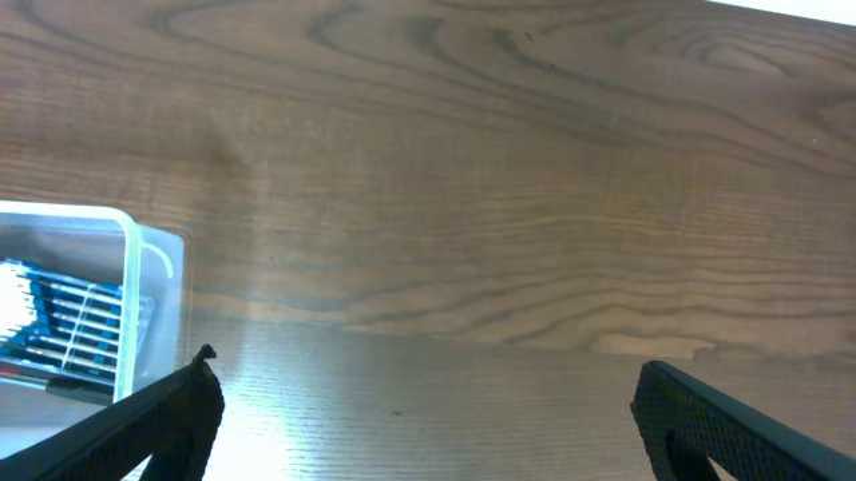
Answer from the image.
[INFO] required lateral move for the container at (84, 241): left
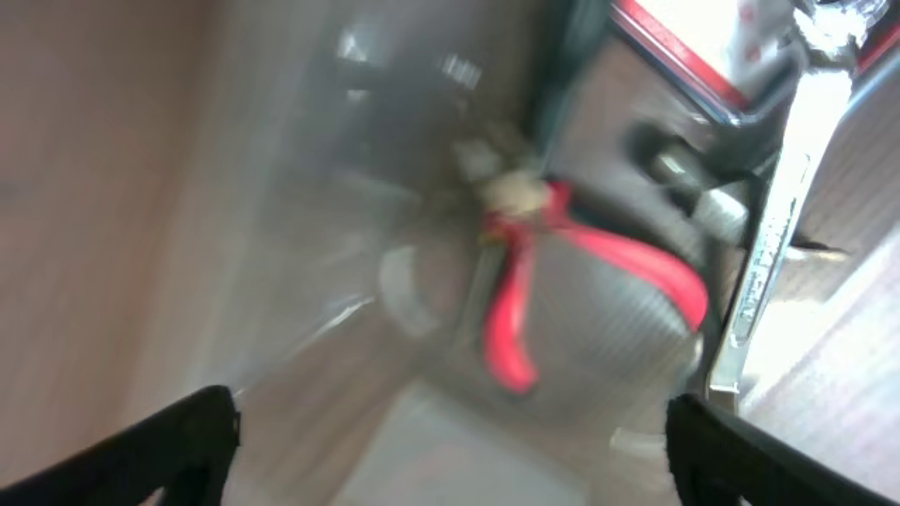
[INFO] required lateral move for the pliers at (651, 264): right
